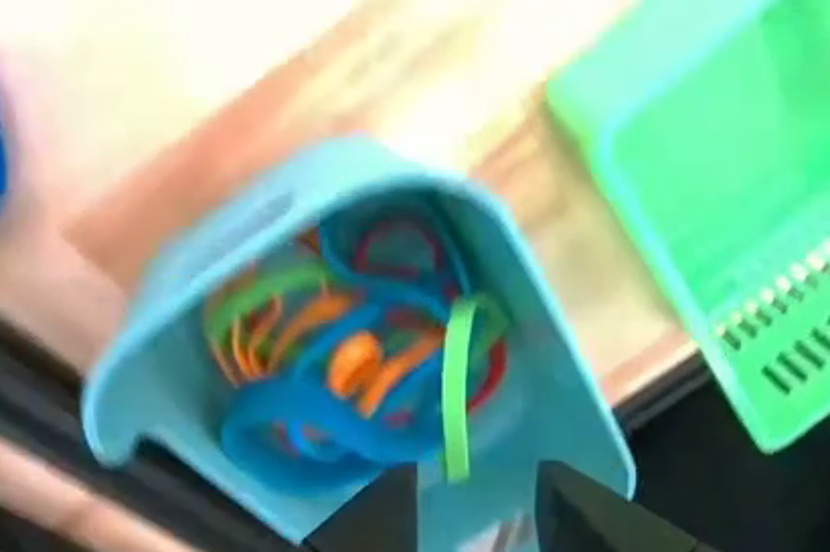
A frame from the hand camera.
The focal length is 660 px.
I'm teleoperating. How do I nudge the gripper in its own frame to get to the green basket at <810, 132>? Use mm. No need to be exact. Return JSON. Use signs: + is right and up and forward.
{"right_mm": 123, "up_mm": 56, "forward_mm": 143}
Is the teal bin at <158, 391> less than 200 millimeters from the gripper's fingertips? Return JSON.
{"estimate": true}
